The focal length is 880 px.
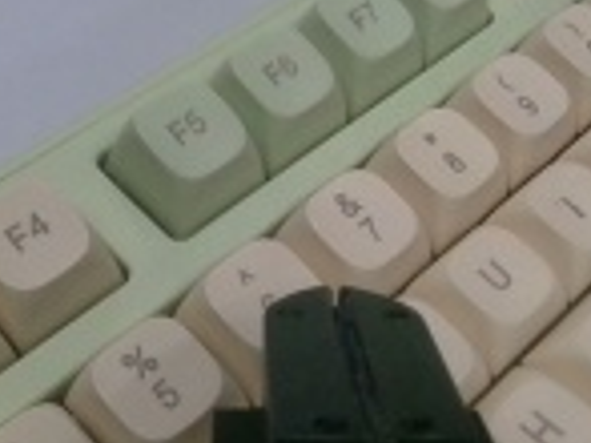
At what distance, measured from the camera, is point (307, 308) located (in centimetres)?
10.4

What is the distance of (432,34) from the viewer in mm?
155

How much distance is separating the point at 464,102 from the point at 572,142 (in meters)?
0.02

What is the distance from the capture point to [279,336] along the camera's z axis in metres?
0.09

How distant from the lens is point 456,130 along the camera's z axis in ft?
0.46

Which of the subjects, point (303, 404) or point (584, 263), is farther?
point (584, 263)

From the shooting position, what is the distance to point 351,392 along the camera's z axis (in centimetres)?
8.0

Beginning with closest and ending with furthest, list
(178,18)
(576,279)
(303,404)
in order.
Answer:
(303,404) < (576,279) < (178,18)

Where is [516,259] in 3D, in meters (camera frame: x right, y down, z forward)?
(0.032, 0.006, 0.129)

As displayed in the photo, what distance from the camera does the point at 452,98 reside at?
0.15 meters

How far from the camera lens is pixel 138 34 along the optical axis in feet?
0.65

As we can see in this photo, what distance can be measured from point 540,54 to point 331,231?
0.182 feet

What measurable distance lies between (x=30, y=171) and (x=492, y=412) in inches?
3.00

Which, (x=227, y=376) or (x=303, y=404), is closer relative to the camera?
(x=303, y=404)

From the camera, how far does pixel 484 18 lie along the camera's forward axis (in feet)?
0.54

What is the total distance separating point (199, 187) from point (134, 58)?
7.6cm

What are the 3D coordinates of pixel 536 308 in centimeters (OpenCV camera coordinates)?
(3.4, 1.2, 12.5)

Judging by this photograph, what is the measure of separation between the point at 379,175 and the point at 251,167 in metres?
0.02

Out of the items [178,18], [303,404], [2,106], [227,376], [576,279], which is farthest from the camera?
[178,18]

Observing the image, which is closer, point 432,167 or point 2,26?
point 432,167

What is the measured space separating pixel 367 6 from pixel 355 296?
6.3 cm

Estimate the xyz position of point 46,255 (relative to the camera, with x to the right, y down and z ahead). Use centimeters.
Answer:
(-3.3, 0.5, 11.5)

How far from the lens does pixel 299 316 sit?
0.10 m
